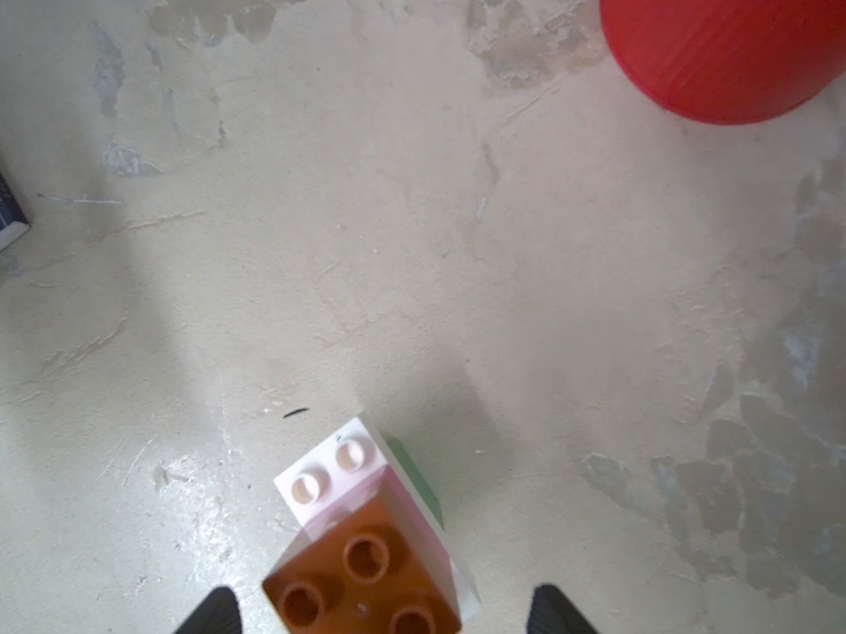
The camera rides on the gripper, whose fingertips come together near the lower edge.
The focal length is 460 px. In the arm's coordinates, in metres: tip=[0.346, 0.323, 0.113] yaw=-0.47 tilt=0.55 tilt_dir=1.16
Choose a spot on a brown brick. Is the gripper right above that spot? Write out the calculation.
Brown brick: pixel (363, 618)
Where the gripper would land: (387, 620)
Offset right in the image ≈ -0.005 m
Offset up in the image ≈ 0.000 m
Image right, in the arm's axes = (cos(yaw), sin(yaw)) = (cos(-0.47), sin(-0.47)) = (0.892, -0.453)
Image up, in the arm's axes = (-sin(yaw), cos(yaw)) = (0.453, 0.892)
Move = offset right * image right + offset up * image up = -0.005 * (0.892, -0.453) + 0.000 * (0.453, 0.892) = (-0.004, 0.002) m
Goal = tip + move = (0.346, 0.323) + (-0.004, 0.002) = (0.342, 0.325) m
Length of the move = sqrt((-0.004)^2 + 0.002^2) = 0.004 m
Lined up (within 0.02 m)? 0.004 < 0.02, so yes
